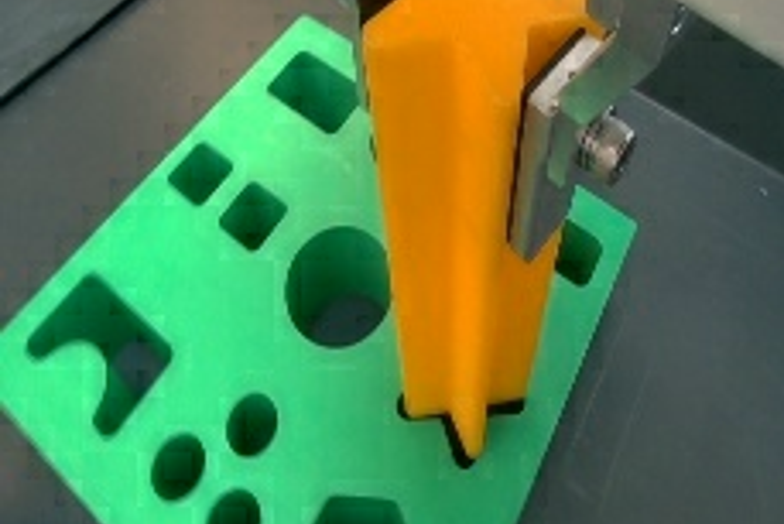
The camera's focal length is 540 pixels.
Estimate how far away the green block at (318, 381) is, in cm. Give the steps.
True size ≈ 22.7 cm
Opposite edges: (94, 239), (520, 508)
Size in pixels = sqrt((520 - 94)^2 + (508 - 239)^2) = 504 px
Depth = focal length * true size / size in pixels = 540 * 22.7 / 504 = 24.3 cm
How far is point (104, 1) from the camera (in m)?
0.414
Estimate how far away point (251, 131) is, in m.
0.302
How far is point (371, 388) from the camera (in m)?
0.238
